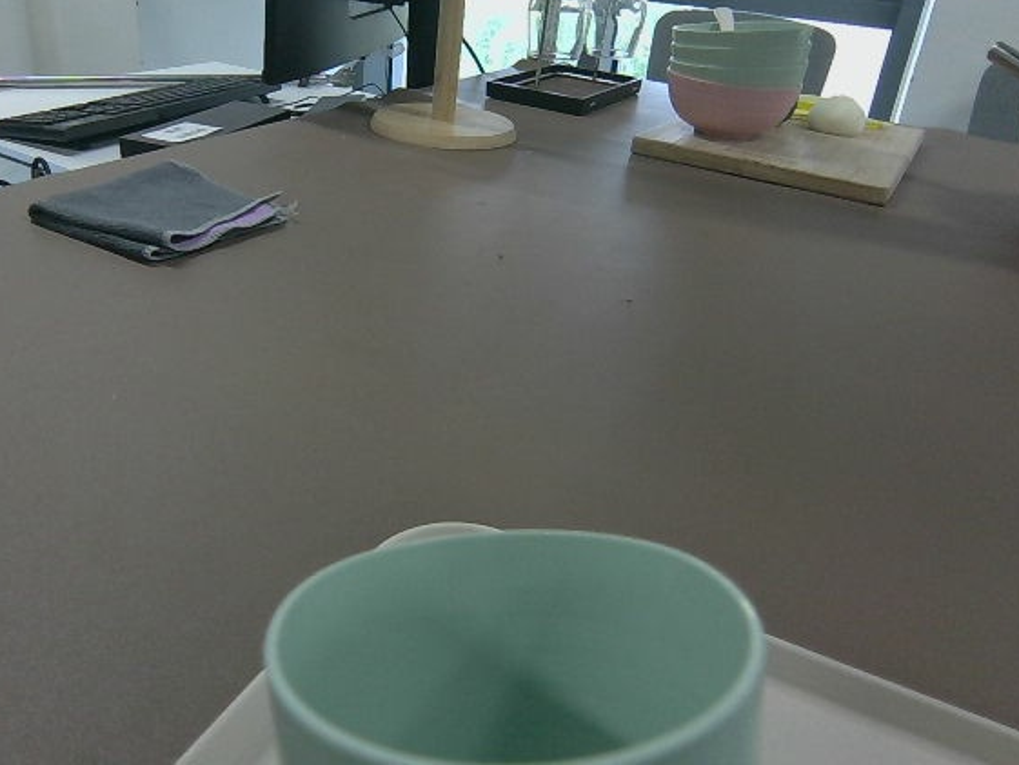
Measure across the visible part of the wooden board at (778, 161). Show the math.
Physical size: about 23.1 cm
Opposite edges: (670, 160), (908, 164)
Apparent size = sqrt((908 - 670)^2 + (164 - 160)^2) = 238 px
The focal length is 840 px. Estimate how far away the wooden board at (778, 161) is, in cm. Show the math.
Depth = focal length * physical size / apparent size = 840 * 23.1 / 238 = 81.5 cm
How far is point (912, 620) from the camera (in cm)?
28.8
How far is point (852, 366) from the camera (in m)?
0.46
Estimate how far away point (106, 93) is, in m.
1.31
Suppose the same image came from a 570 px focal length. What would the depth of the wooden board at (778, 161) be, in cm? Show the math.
Depth = focal length * physical size / apparent size = 570 * 23.1 / 238 = 55.3 cm
